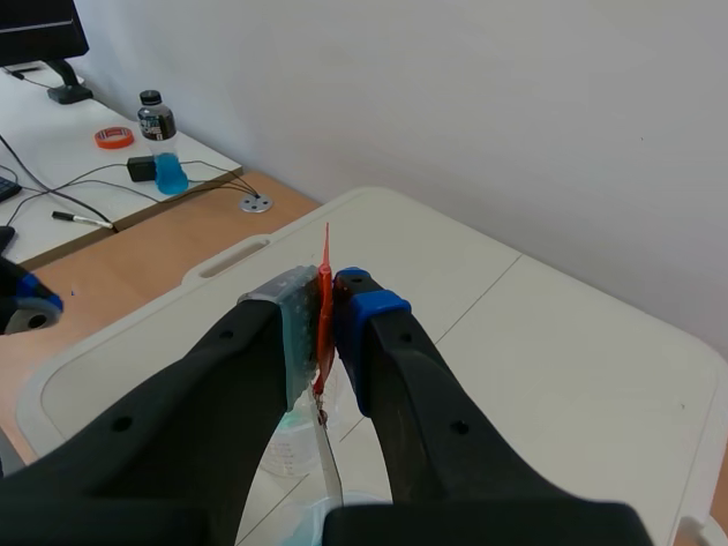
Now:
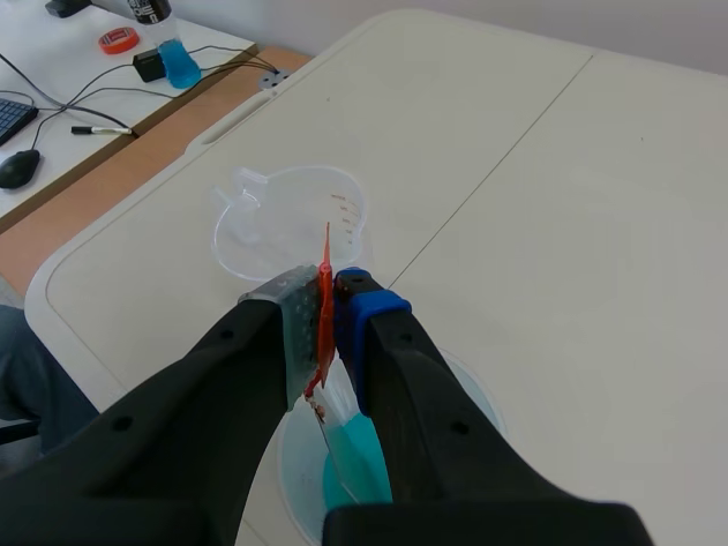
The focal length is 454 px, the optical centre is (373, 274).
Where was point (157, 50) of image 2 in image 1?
[153, 158]
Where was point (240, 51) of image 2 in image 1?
[227, 171]
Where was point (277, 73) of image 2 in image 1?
[258, 197]
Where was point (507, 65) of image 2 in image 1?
[455, 252]
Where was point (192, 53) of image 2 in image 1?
[183, 164]
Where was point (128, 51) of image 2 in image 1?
[122, 149]
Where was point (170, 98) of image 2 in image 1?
[155, 201]
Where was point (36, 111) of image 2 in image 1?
[19, 189]
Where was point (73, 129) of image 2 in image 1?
[54, 214]
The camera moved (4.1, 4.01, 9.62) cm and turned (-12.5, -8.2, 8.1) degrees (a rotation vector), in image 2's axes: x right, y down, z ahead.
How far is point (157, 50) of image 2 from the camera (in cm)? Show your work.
In image 1: (153, 158)
Lens distortion: small
With the camera's turn undone = (153, 158) rotated by (12.5, 8.2, -8.1) degrees = (195, 85)
Parallax in x = 195 - 157 = 38 px
Pixels from centre = 195 - 373 = -178 px
Depth = (focal length · move right - pixels from centre · move ahead) / parallax = (454 · 4.1 - (-178) · 9.62) / 38 = (1861.4 - (-1712.36)) / 38 = 3573.76 / 38 = 94.0 cm
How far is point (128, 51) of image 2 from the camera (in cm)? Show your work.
In image 1: (122, 149)
Lens distortion: small
With the camera's turn undone = (122, 149) rotated by (12.5, 8.2, -8.1) degrees = (164, 81)
Parallax in x = 164 - 128 = 36 px
Pixels from centre = 164 - 373 = -209 px
Depth = (focal length · move right - pixels from centre · move ahead) / parallax = (454 · 4.1 - (-209) · 9.62) / 36 = (1861.4 - (-2010.58)) / 36 = 3871.98 / 36 = 107.6 cm
